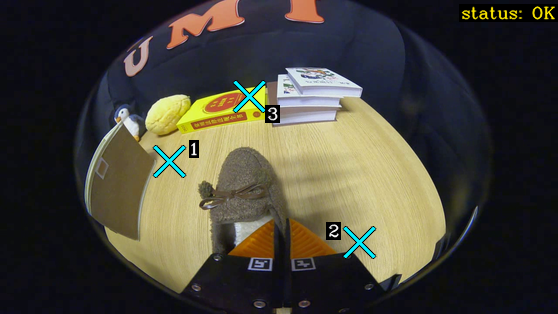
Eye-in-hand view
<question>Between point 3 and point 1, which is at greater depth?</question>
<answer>Of point 3 and point 1, the one with the larger depth is point 3.</answer>
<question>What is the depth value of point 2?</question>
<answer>Measured from the camera, point 2 is 150 millimetres away.</answer>
